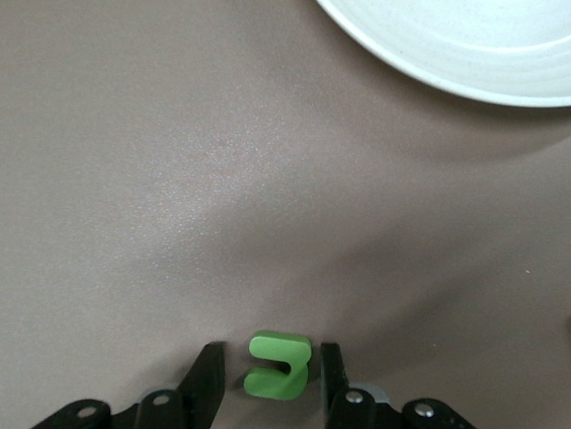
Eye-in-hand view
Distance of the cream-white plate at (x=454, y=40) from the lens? About 14.9 centimeters.
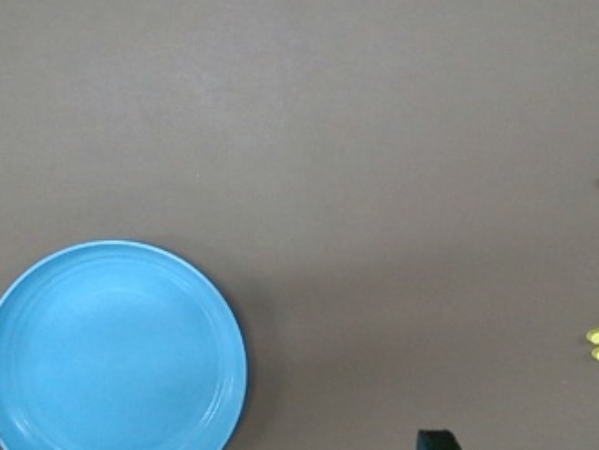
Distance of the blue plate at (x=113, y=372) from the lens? About 54.0 centimeters.
